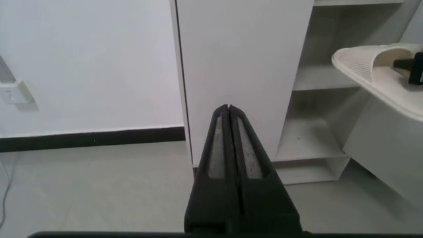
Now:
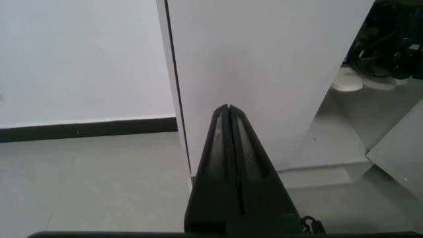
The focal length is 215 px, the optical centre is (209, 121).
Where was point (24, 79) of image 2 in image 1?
[58, 94]
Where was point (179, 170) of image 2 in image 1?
[183, 171]
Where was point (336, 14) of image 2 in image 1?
[287, 32]
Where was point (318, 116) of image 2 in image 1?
[299, 122]
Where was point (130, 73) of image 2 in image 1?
[144, 88]
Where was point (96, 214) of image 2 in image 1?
[109, 209]
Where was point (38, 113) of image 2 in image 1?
[63, 123]
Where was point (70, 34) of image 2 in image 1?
[100, 57]
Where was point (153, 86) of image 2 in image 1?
[162, 99]
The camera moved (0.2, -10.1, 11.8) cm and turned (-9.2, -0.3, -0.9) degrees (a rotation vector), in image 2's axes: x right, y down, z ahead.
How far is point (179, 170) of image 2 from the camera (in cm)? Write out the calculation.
Same point in image 1: (183, 171)
Lens distortion: small
Corrected for the turn = (183, 171) rotated by (9.2, 0.3, 0.9) degrees = (184, 135)
Disparity in y = 135 - 170 = -35 px
Pixels from centre = 135 - 121 = 14 px
Depth = (focal length * move down - pixels from centre * move ahead) / disparity = (215 * (-10.1) - 14 * 11.8) / (-35) = (-2171.5 - 165.2) / (-35) = -2336.7 / (-35) = 66.8 cm
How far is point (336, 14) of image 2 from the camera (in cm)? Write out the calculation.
Same point in image 1: (287, 32)
Lens distortion: small
Corrected for the turn = (287, 32) rotated by (9.2, 0.3, 0.9) degrees = (297, -11)
Disparity in x = 297 - 336 = -39 px
Pixels from centre = 297 - 209 = 88 px
Depth = (focal length * move right - pixels from centre * move ahead) / disparity = (215 * 0.2 - 88 * 11.8) / (-39) = (43 - 1038.4) / (-39) = -995.4 / (-39) = 25.5 cm
